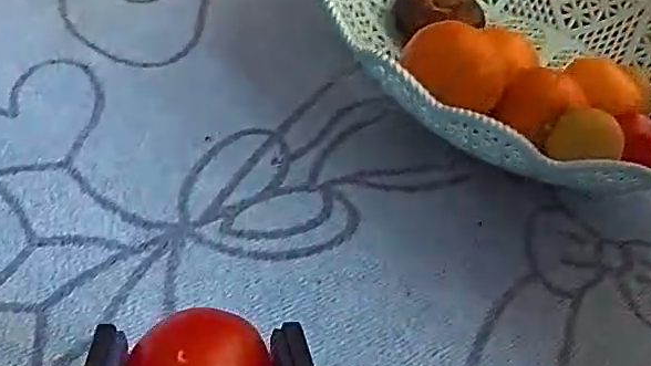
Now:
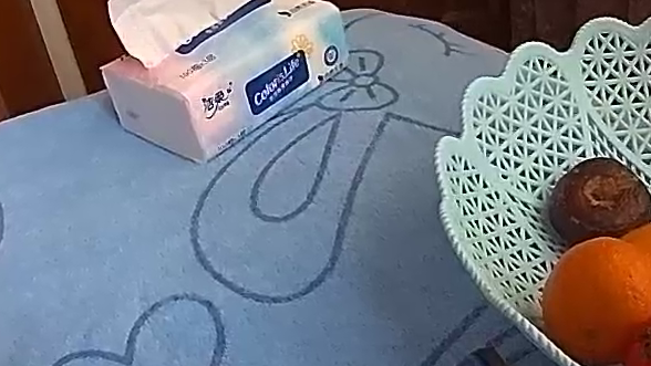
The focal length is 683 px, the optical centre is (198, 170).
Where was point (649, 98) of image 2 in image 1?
out of view
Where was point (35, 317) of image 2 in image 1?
out of view
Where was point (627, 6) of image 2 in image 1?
out of view
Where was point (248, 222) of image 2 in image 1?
[114, 3]
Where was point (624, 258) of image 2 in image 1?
[473, 40]
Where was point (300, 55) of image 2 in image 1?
out of view
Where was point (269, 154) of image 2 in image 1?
out of view
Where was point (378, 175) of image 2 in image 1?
out of view
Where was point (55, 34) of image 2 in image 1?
out of view
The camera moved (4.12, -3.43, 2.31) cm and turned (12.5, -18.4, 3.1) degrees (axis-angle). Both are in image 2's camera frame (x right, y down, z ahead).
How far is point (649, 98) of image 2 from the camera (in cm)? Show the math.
In image 1: out of view, so can't triangulate
Depth by eye ≈ 26.3 cm
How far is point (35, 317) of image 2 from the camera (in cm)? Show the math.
In image 1: out of view, so can't triangulate
Depth by eye ≈ 29.5 cm
